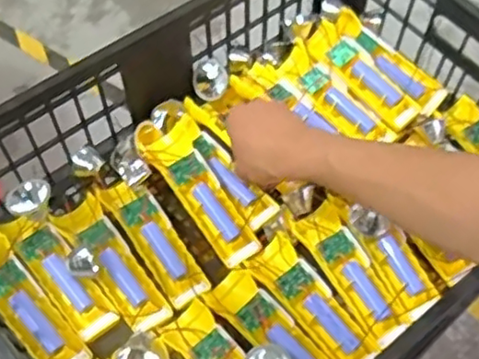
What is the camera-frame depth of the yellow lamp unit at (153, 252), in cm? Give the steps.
Edge pixels: (98, 179), (188, 305)
True span across the view ≈ 15.7 cm
Apparent span = sqrt((188 - 98)^2 + (305 - 179)^2) = 155 px
Focal length ≈ 630 px
Depth = focal length * true span / apparent span = 630 * 15.7 / 155 = 63.8 cm
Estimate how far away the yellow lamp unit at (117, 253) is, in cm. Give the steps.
Edge pixels: (66, 201), (159, 325)
True span across the view ≈ 15.4 cm
Apparent span = sqrt((159 - 66)^2 + (325 - 201)^2) = 155 px
Depth = focal length * true span / apparent span = 630 * 15.4 / 155 = 62.6 cm
